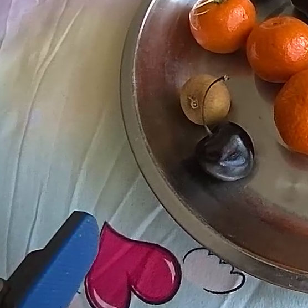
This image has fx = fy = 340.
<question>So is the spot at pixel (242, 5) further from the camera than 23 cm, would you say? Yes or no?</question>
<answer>no</answer>
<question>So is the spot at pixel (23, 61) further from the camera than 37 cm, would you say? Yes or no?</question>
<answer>no</answer>
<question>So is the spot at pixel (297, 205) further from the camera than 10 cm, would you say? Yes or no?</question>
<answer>yes</answer>
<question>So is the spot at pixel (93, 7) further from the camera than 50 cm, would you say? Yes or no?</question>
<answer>no</answer>
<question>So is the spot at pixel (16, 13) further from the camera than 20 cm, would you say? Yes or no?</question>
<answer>yes</answer>
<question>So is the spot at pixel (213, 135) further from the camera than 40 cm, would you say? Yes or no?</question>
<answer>no</answer>
